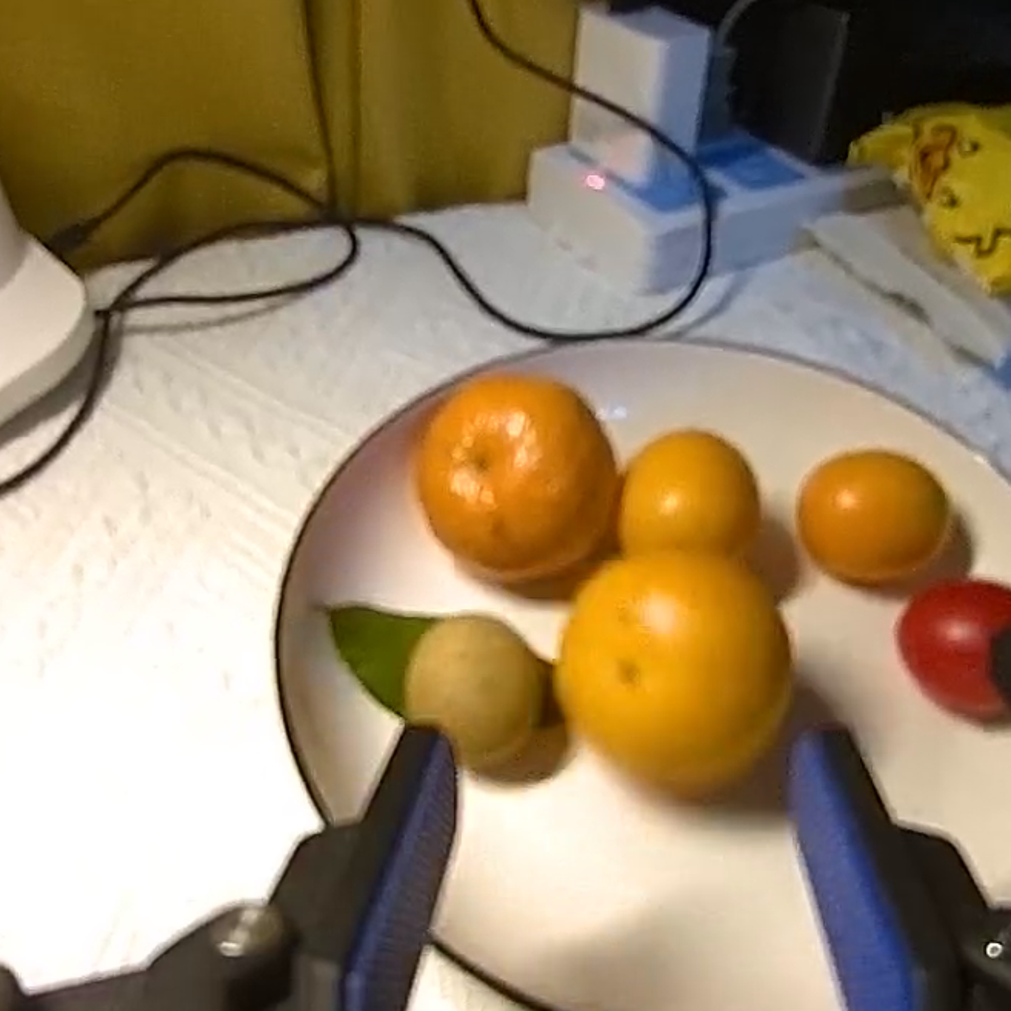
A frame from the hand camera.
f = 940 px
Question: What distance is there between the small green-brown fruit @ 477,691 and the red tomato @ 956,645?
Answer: Roughly 0.099 m in a straight line.

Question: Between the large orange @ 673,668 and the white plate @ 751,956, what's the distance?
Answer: Estimated: 0.059 m.

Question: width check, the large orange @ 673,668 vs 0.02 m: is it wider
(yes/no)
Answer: Yes.

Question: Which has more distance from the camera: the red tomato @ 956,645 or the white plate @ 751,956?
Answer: The red tomato is the farther one.

